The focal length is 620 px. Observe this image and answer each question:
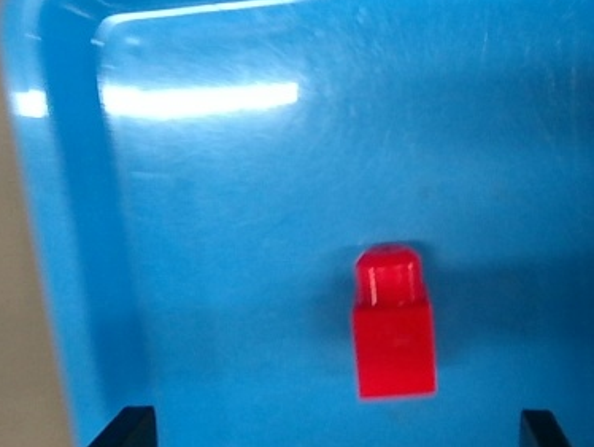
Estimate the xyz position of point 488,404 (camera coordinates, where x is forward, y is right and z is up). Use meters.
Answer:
(0.270, 0.086, -0.082)

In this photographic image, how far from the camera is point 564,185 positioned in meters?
0.246

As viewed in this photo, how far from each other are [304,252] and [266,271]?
19mm

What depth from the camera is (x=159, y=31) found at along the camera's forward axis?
0.842 feet

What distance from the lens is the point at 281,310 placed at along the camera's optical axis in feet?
0.901

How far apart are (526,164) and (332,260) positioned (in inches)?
3.60

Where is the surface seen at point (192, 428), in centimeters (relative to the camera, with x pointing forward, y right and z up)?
(29.2, -4.7, -9.4)

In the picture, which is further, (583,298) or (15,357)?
(15,357)

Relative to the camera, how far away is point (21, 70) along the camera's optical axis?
241mm

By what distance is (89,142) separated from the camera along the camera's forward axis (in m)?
0.259

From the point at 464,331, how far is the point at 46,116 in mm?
190

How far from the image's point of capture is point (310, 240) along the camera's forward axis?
0.266 meters

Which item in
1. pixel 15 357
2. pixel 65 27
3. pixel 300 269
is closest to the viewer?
pixel 65 27

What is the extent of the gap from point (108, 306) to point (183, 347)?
1.49 inches

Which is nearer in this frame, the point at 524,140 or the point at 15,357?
the point at 524,140

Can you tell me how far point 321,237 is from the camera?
266 millimetres

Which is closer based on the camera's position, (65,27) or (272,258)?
(65,27)

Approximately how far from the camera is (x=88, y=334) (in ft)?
0.856

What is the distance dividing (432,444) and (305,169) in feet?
0.454

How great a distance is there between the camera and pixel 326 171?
0.851ft

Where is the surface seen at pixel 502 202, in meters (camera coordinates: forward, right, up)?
(0.252, 0.087, 0.009)

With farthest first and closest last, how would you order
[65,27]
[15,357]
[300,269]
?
[15,357]
[300,269]
[65,27]

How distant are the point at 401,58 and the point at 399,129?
29 mm
